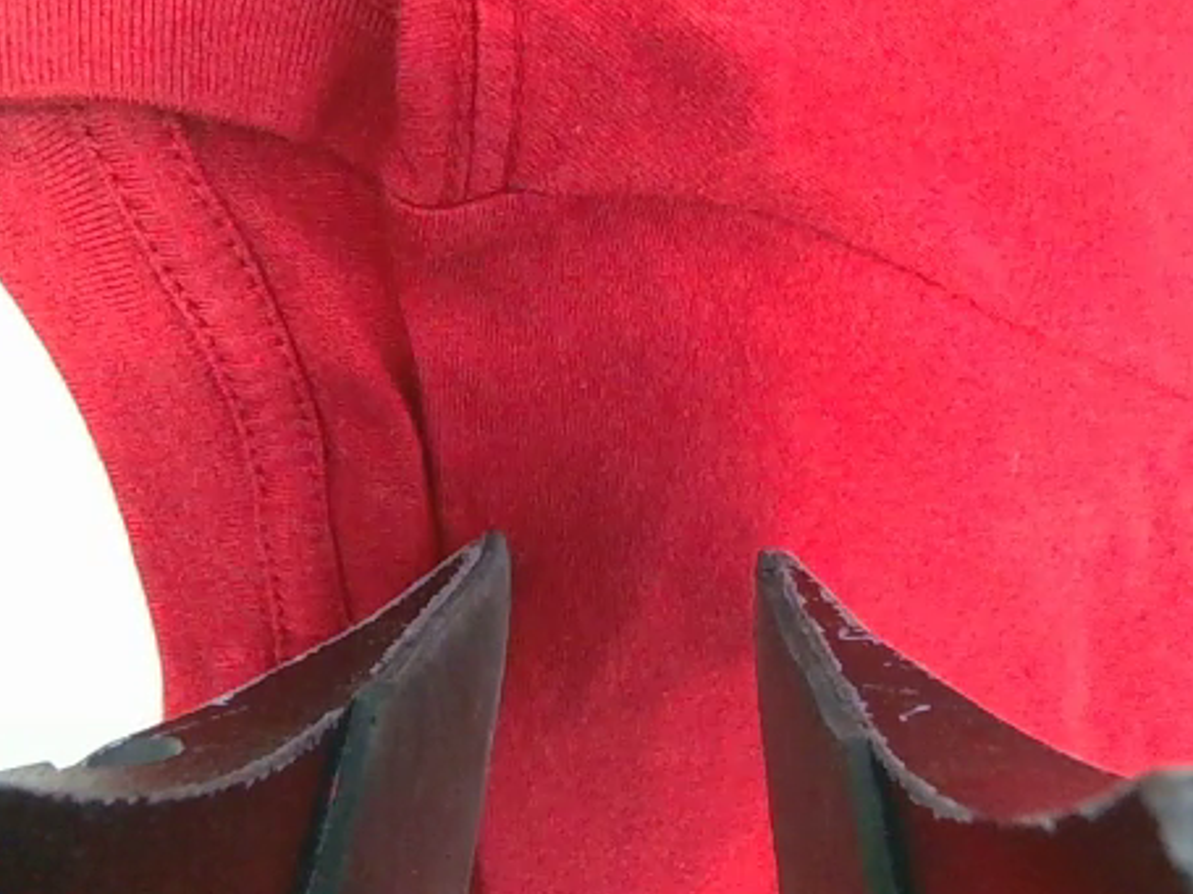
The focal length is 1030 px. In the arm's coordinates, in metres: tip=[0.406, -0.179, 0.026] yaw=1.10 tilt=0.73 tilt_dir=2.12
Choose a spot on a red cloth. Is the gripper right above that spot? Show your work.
Red cloth: at (955, 211)
Going straight down, the gripper lands at: (609, 550)
Gap right in the image ≈ 0.058 m
Gap up in the image ≈ 0.050 m
Image right, in the arm's axes = (cos(yaw), sin(yaw)) = (cos(1.10), sin(1.10)) = (0.454, 0.891)
Image up, in the arm's axes = (-sin(yaw), cos(yaw)) = (-0.891, 0.454)
Move = gap right · image right + gap up · image up = 0.058 · (0.454, 0.891) + 0.050 · (-0.891, 0.454) = (-0.018, 0.074) m
New position = tip + move = (0.406, -0.179) + (-0.018, 0.074) = (0.388, -0.105) m
Distance to move = √((-0.018)² + 0.074²) = 0.076 m
Lined up (within 0.02 m)? 0.076 ≥ 0.02, so no
